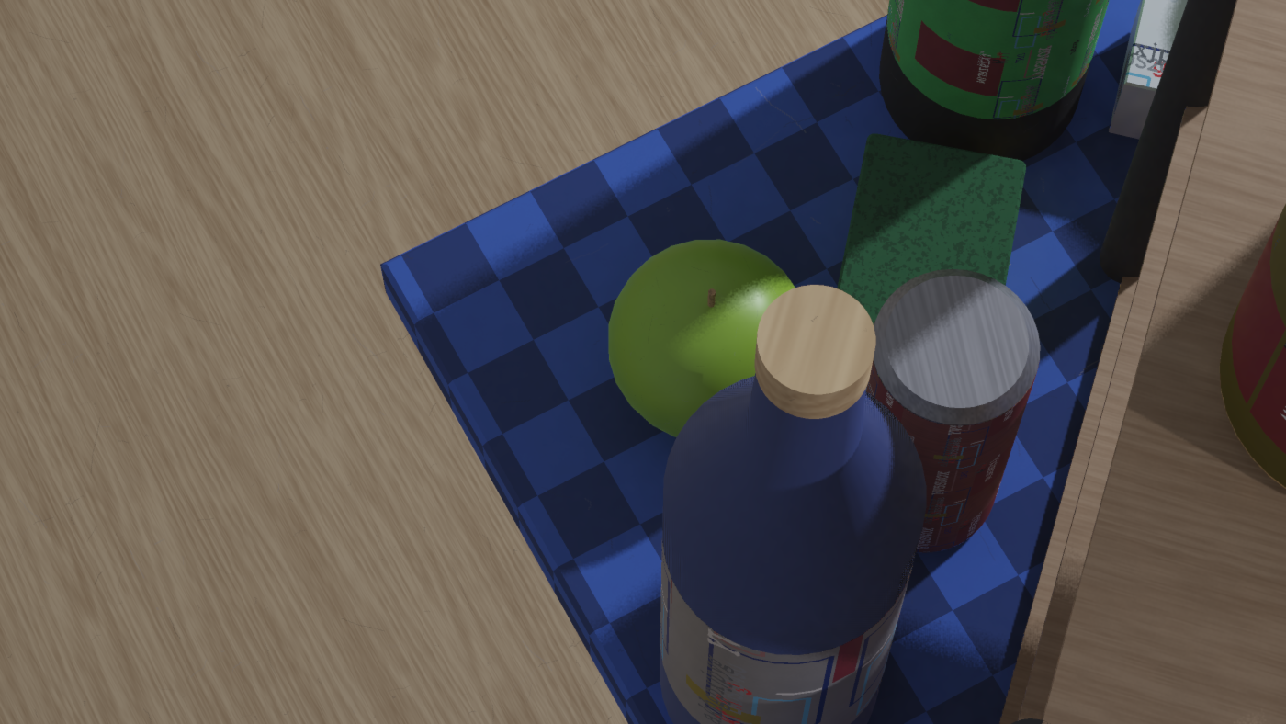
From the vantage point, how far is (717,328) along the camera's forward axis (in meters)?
1.004

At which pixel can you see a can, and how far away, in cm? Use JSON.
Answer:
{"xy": [955, 390], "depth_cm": 92.1}

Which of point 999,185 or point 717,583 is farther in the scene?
point 999,185

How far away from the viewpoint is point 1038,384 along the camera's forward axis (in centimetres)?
106.6

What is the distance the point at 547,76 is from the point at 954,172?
39.77 inches

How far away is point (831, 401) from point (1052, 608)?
17.1 centimetres

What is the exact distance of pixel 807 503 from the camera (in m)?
0.805

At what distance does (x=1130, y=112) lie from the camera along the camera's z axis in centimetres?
108.5

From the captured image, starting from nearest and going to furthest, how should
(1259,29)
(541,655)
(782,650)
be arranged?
(1259,29) → (782,650) → (541,655)

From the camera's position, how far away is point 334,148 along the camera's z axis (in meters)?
2.026

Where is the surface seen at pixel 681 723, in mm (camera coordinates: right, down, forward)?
(13, 122, 1003)

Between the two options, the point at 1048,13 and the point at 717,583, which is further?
the point at 1048,13

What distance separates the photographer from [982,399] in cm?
92.0

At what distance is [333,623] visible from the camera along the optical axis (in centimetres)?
189.8

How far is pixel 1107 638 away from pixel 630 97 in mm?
1328

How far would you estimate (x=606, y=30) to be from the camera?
2060 mm

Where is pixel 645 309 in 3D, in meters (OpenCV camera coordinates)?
(0.001, -0.018, 1.012)

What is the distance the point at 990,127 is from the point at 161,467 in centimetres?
98.8
